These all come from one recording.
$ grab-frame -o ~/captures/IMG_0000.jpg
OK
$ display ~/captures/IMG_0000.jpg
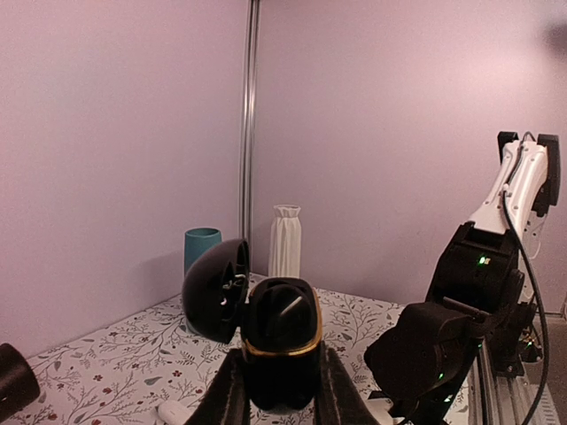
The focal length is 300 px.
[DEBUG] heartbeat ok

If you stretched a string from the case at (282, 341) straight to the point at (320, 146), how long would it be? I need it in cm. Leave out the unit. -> 81.5
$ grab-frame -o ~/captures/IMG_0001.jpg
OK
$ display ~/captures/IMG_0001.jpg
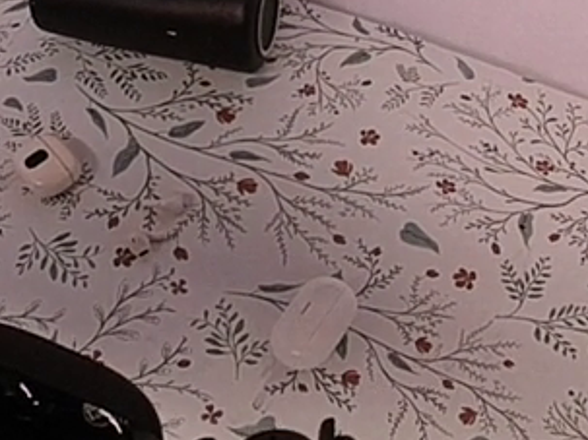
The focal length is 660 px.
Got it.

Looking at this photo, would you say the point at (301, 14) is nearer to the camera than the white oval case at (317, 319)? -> no
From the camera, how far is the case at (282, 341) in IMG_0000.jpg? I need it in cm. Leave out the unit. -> 6.9
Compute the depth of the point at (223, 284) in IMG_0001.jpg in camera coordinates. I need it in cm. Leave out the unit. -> 44.2
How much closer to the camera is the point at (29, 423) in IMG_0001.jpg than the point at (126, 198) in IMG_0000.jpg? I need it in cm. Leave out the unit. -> 46.8
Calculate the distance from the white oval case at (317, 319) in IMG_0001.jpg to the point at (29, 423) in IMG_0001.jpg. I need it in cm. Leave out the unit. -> 28.9
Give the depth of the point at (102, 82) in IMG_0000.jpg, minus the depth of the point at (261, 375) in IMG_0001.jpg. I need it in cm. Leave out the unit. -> 8.9
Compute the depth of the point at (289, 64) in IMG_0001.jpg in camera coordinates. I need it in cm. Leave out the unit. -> 56.8
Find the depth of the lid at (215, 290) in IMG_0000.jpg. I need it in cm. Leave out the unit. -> 7.6
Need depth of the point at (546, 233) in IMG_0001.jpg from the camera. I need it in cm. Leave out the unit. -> 47.5
